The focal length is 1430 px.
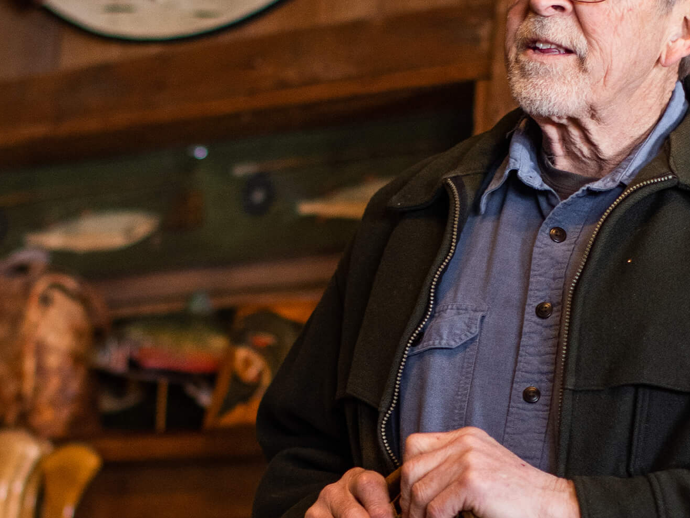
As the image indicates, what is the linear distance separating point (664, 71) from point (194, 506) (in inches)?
58.1

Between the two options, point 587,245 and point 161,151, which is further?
point 161,151

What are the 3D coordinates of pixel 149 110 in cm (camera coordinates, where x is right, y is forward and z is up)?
(-40, 299, 31)

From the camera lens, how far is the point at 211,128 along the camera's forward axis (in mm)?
3016

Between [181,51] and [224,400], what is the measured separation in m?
0.73

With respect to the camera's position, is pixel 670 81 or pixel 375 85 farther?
pixel 375 85

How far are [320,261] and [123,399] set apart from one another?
0.56 m

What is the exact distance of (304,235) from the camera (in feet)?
9.63

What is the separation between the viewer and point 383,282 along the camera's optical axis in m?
1.69

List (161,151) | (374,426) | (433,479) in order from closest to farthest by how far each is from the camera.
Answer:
(433,479), (374,426), (161,151)

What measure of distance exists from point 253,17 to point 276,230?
437 mm

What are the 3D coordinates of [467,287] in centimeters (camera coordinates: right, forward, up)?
(14, 160, -3)

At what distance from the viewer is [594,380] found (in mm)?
1437

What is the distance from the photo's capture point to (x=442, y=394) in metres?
1.55

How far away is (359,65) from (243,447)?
29.5 inches

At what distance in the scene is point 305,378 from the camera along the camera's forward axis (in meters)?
1.77

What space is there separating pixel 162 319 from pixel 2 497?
1.53 feet

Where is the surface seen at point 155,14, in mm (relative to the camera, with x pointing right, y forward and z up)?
(-398, 3038, 514)

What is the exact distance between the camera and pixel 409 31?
265 cm

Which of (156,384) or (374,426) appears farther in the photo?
(156,384)

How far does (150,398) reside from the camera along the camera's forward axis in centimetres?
309

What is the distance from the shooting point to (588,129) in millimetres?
1648

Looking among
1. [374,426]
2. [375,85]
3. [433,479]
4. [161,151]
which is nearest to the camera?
[433,479]
